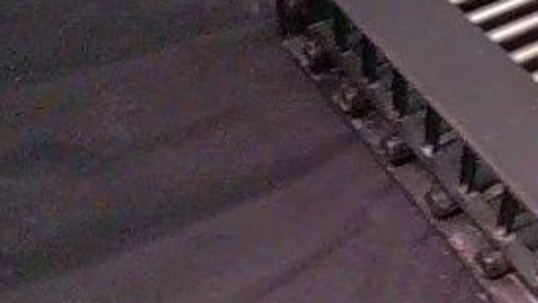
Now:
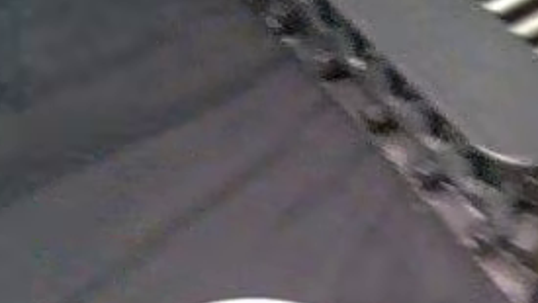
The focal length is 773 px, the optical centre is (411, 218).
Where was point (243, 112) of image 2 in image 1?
[313, 190]
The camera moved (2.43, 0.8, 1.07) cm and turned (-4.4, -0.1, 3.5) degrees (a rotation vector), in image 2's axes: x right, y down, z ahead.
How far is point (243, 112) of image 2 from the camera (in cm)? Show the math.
Same point in image 1: (313, 190)
Lens distortion: small
Without the rotation = (313, 190) rotated by (4.4, 0.1, -3.5) degrees = (310, 136)
Shift in x = 310 - 243 = 67 px
Pixels from centre = 310 - 411 = -101 px
Depth = (focal length × move right - pixels from centre × move ahead) / shift = (773 × 2.43 - (-101) × 1.07) / 67 = (1878.39 - (-108.07)) / 67 = 1986.46 / 67 = 29.6 cm
